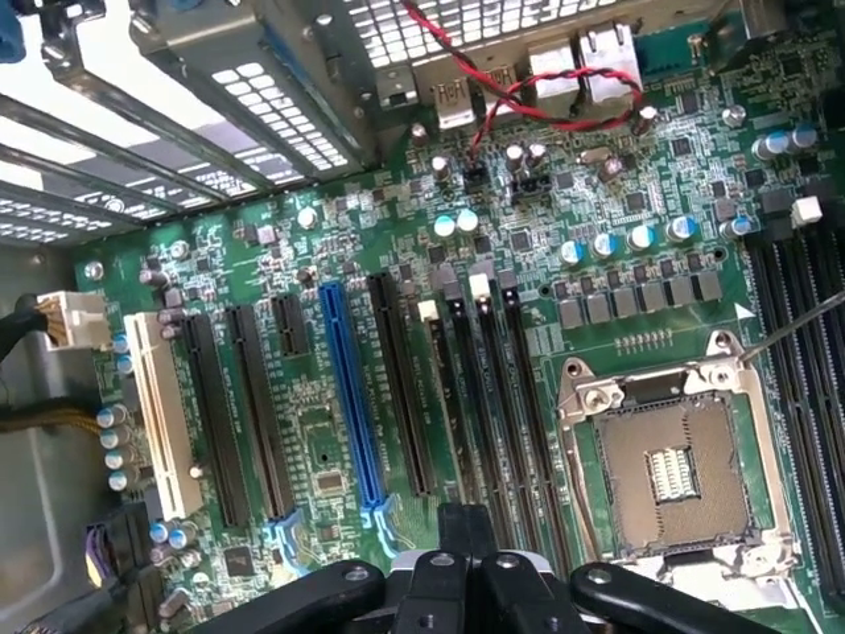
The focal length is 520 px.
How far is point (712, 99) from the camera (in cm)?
19.7
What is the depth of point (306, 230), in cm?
21.8
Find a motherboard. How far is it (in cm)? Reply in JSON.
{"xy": [305, 436], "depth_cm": 21.9}
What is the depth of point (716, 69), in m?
0.194
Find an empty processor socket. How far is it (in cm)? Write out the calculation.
Location: (675, 464)
Edges: (660, 406), (687, 549)
Apparent span = sqrt((687 - 660)**2 + (549 - 406)**2) = 146 px
Real span ~ 5.6 cm
Depth = focal length * real span / apparent span = 520 * 5.6 / 146 = 19.9 cm
